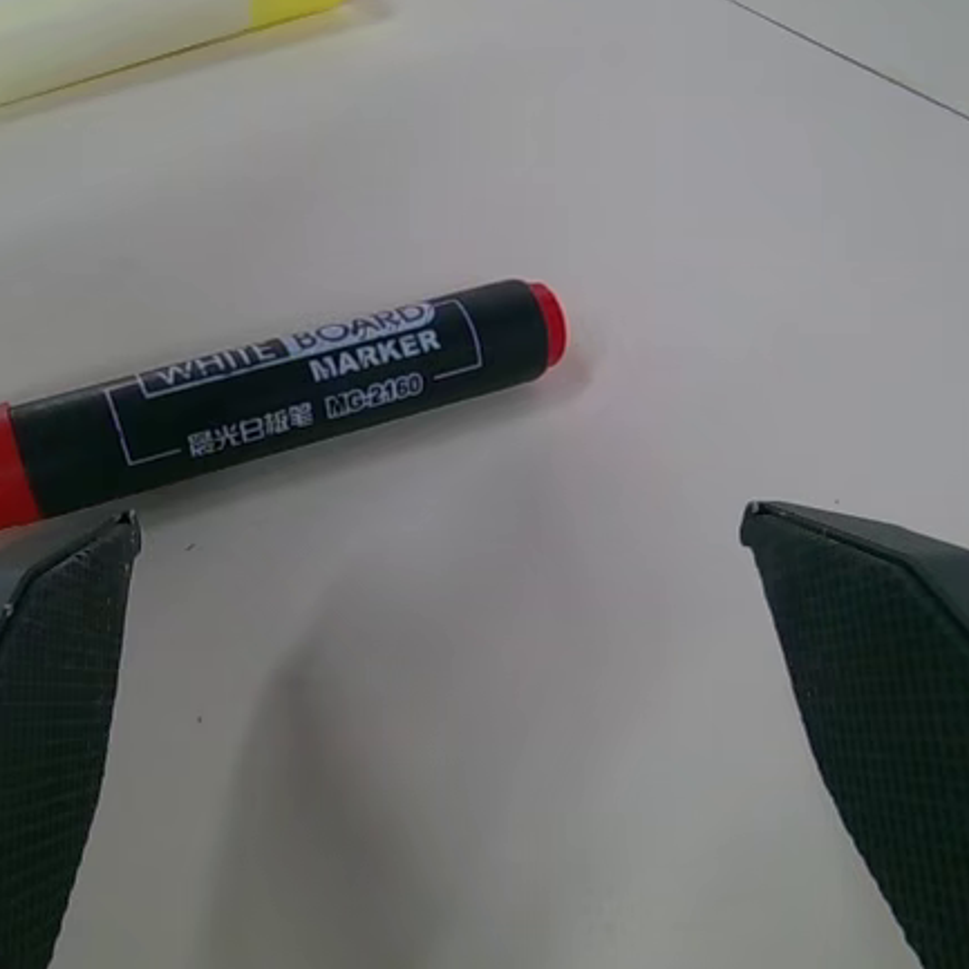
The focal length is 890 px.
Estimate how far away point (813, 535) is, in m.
0.088
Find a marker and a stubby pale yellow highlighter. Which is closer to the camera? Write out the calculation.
Marker: at (27, 462), depth ≈ 12.6 cm
Stubby pale yellow highlighter: at (23, 41), depth ≈ 18.9 cm
Comparison: 12.6 < 18.9
Closer: marker
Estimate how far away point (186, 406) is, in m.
0.131
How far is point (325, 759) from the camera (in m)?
0.114
